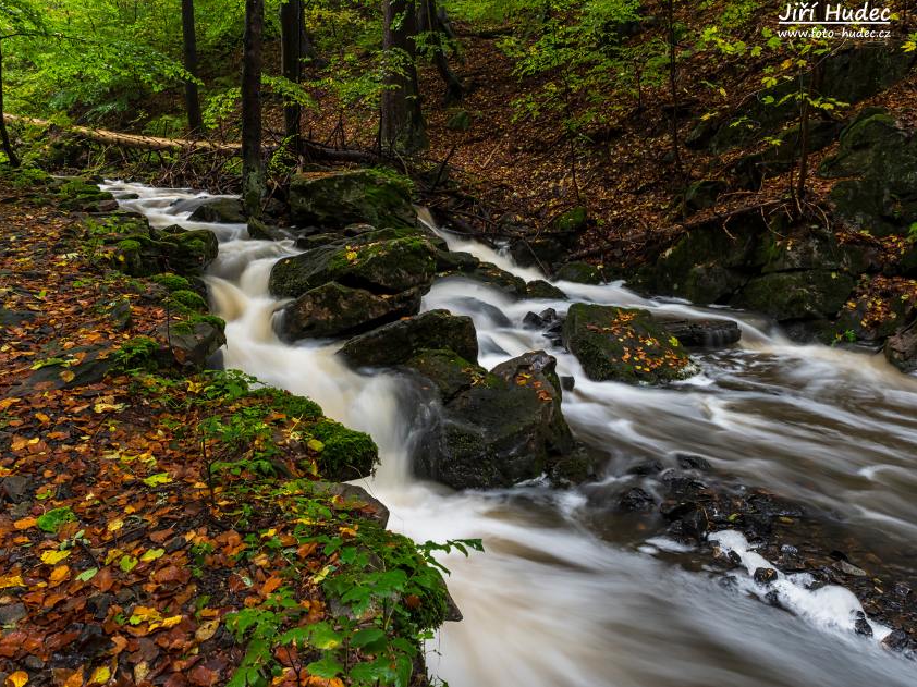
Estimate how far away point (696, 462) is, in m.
5.758
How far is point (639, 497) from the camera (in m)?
5.180
